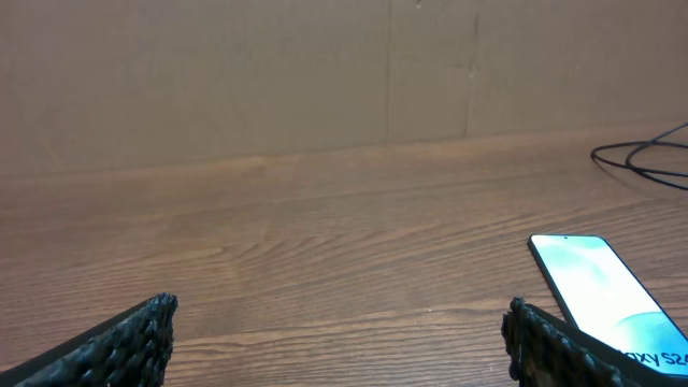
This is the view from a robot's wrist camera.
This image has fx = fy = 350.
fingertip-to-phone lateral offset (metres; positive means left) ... -0.221
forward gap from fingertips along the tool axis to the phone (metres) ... 0.150
